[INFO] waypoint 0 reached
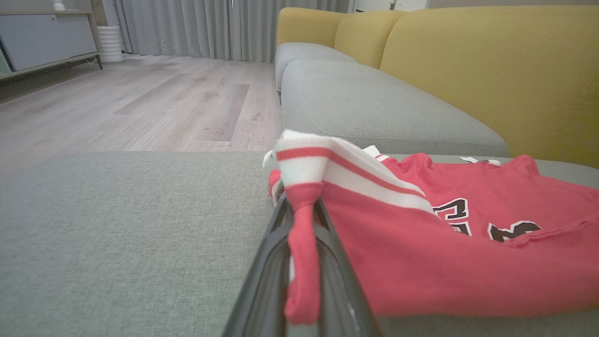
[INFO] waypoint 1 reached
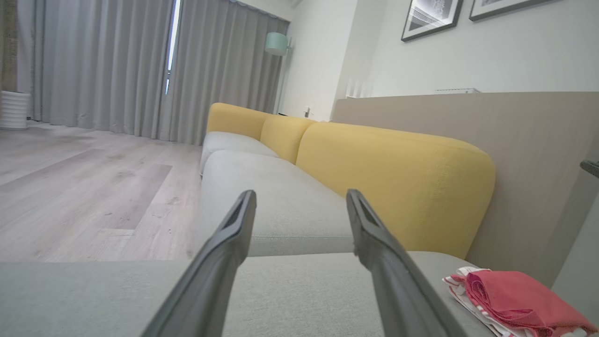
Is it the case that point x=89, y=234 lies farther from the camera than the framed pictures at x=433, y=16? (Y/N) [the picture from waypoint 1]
N
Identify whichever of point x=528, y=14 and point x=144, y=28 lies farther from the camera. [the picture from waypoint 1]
I think point x=144, y=28.
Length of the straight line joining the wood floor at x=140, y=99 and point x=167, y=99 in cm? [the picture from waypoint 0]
roughly 17.5 cm
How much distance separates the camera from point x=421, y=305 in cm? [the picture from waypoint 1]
Estimated at 5.6 cm.
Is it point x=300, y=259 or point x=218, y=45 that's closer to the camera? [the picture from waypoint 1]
Point x=300, y=259, by the look of it.
